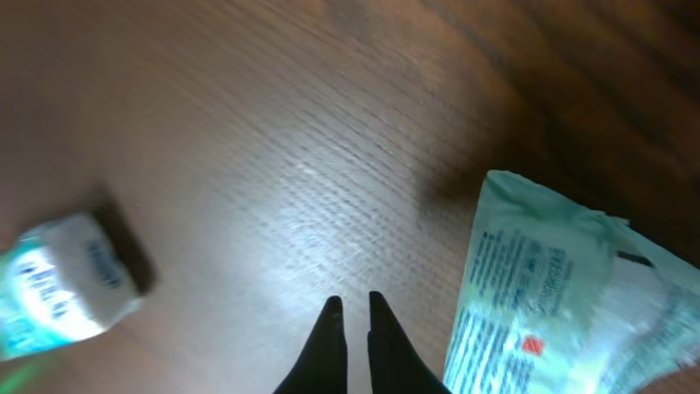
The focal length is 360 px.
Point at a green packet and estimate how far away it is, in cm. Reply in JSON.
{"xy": [69, 293], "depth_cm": 14.9}
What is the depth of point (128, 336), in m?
0.190
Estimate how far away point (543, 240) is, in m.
0.099
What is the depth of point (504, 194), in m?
0.111
